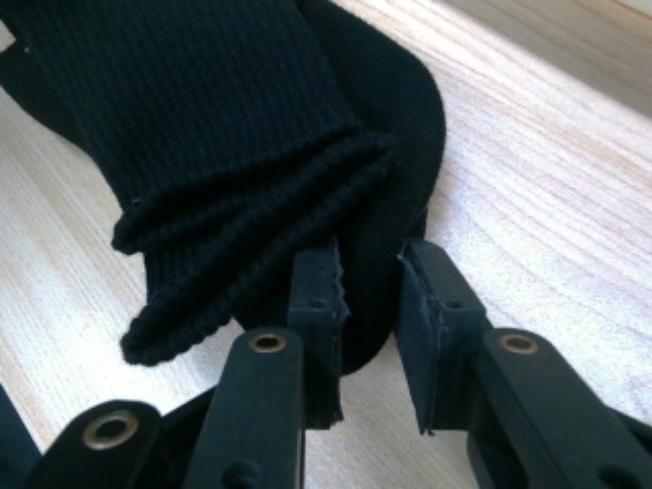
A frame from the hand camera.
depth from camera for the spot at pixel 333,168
3.7 inches.
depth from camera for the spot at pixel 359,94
4.3 inches.
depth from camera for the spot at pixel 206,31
4.1 inches.
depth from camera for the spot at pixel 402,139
3.9 inches.
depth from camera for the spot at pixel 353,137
3.8 inches.
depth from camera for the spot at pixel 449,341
2.7 inches.
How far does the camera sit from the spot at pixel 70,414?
5.5 inches.
